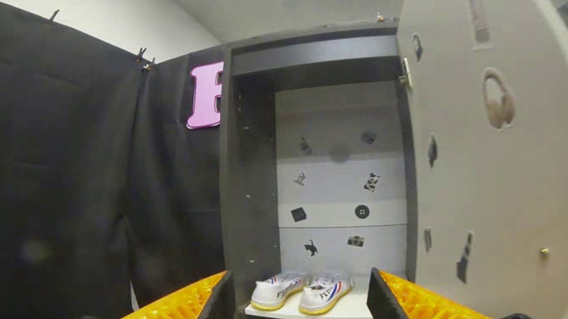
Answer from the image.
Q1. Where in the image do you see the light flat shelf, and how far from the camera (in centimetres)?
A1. <350, 310>, 44.1 cm

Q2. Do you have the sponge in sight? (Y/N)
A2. N

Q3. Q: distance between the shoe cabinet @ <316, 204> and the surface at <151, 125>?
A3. 83.6 cm

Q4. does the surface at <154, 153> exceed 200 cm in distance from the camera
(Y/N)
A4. N

